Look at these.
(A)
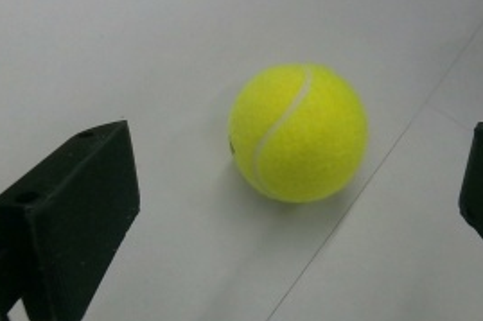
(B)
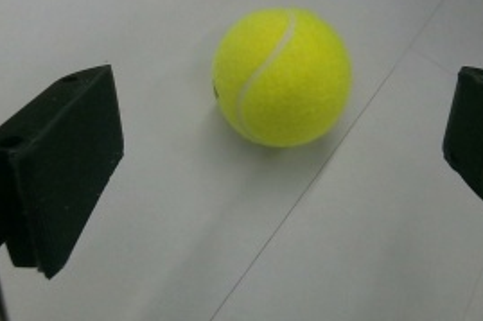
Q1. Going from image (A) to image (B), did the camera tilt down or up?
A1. down

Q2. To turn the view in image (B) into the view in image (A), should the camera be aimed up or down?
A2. up

